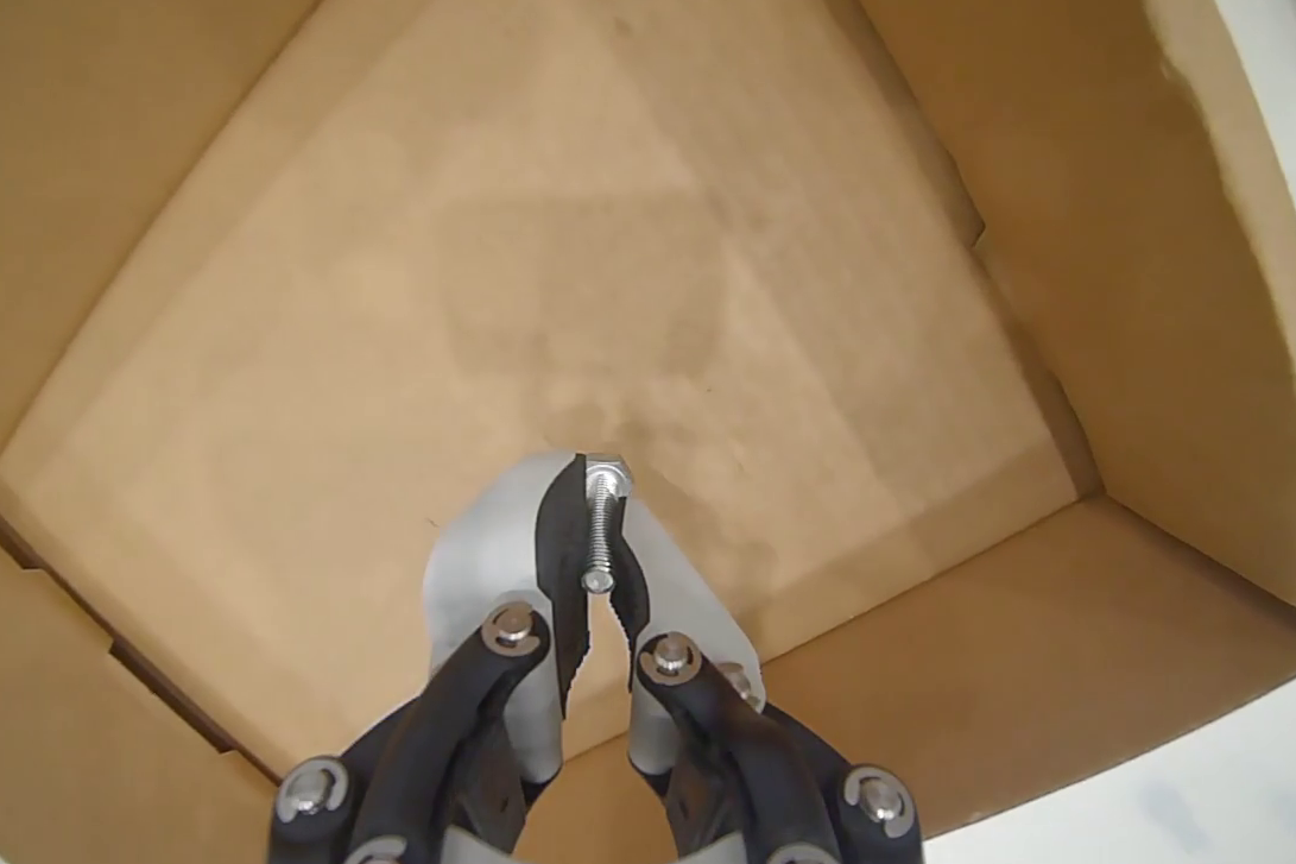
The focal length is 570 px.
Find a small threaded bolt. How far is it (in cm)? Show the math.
Pixel: (601, 524)
Edge pixels: (603, 593), (610, 458)
Size in the image = √((610 - 603)² + (593 - 458)²) = 135 px
Physical size ≈ 3.2 cm
Depth = focal length × physical size / size in the image = 570 × 3.2 / 135 = 13.5 cm
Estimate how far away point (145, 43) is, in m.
0.106
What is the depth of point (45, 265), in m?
0.135
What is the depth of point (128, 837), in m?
0.181
